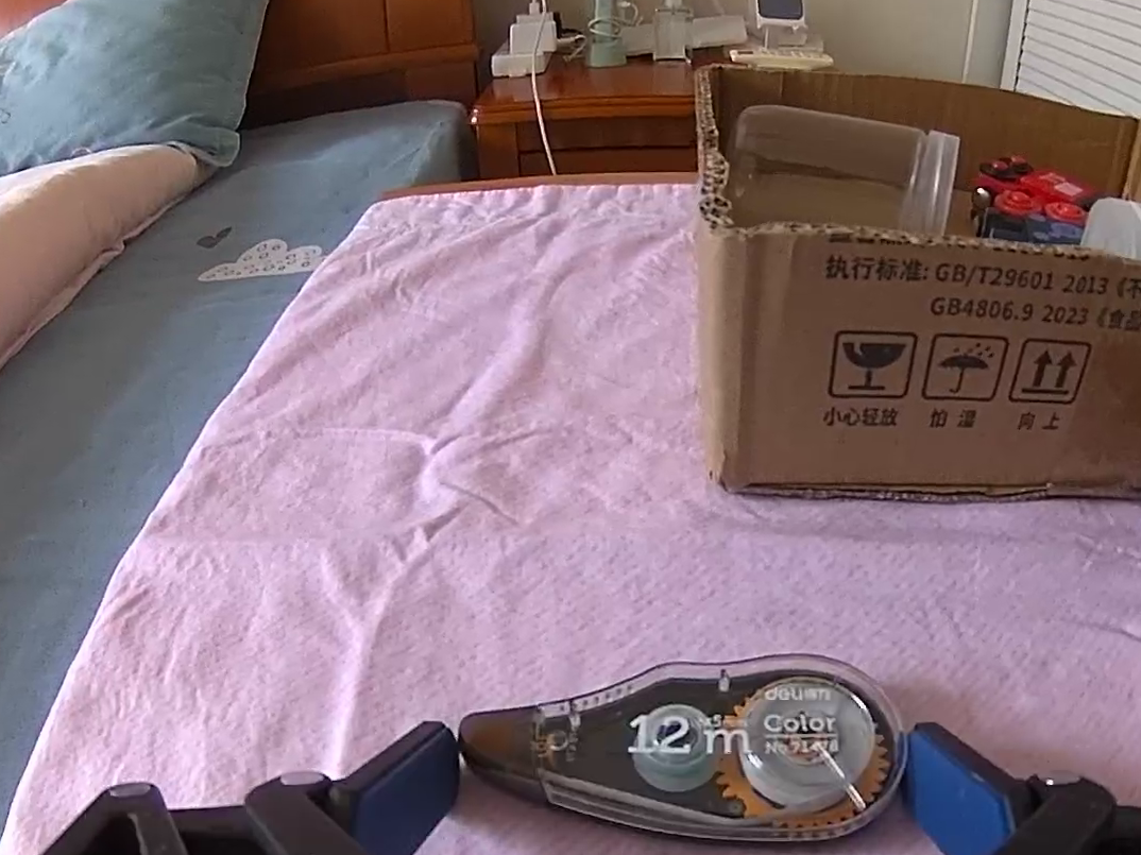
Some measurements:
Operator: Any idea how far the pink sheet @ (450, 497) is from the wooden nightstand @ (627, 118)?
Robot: roughly 75.8 cm
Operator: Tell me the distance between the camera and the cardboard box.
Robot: roughly 18.3 cm
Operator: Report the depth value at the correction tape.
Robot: roughly 13.5 cm
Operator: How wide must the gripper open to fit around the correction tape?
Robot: roughly 3.2 cm
